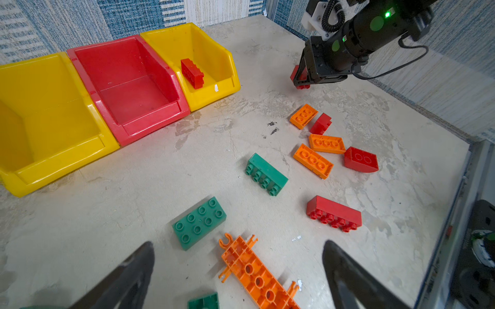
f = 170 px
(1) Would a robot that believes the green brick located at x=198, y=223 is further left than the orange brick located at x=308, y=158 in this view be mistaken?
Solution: no
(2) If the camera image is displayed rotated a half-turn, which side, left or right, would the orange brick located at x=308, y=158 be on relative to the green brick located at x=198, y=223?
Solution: left
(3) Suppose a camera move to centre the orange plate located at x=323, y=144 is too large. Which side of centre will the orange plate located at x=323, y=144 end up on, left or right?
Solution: left
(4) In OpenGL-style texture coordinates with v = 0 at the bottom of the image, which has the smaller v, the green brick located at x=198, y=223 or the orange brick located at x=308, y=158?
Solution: the green brick
